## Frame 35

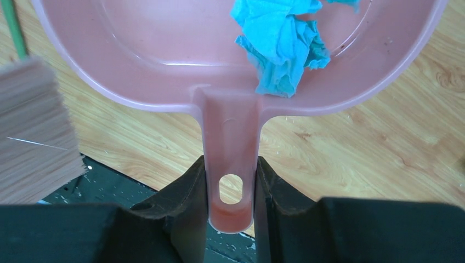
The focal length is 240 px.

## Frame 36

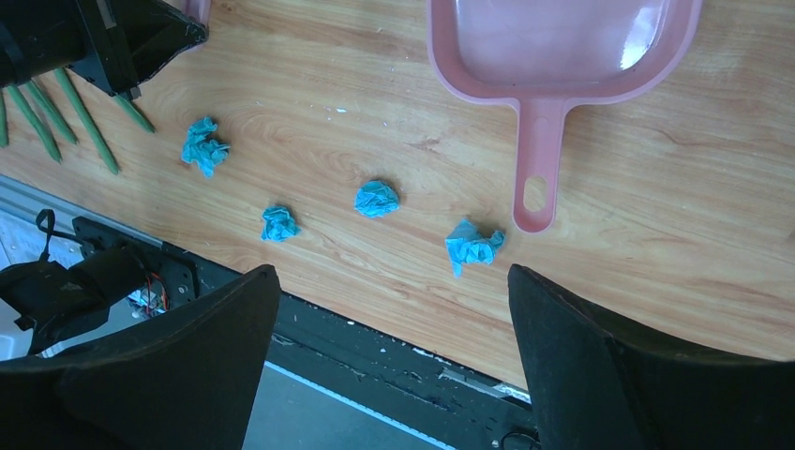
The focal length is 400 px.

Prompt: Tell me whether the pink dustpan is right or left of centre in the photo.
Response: right

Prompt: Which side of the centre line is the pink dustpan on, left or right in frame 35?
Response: left

